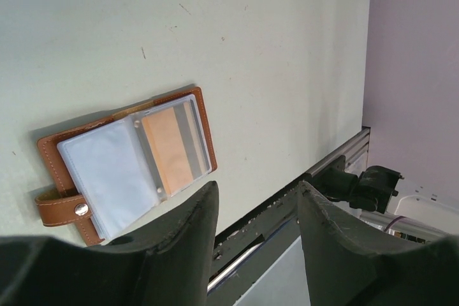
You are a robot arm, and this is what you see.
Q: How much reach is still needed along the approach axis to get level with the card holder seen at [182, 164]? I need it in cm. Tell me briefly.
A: Roughly 9.7 cm ahead of the tips.
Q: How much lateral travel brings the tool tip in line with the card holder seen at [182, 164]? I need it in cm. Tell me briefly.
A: Looks like 8.1 cm to the left.
